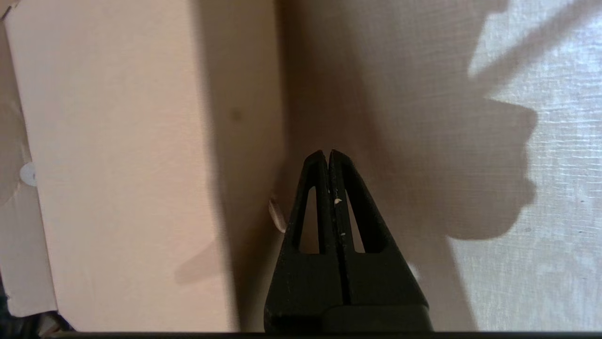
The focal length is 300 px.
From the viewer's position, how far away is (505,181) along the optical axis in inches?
5.59

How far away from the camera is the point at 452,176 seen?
15.3 cm

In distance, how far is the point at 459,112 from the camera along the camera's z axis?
142 millimetres

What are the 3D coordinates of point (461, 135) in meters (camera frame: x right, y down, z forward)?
(0.078, -0.017, 0.146)

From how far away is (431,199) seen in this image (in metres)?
0.159

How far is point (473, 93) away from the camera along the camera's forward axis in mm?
140

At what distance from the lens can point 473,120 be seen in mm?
143

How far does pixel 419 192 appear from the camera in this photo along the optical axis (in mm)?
159

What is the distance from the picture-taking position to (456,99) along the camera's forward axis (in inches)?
5.56

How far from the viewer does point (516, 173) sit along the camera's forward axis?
13.9 cm
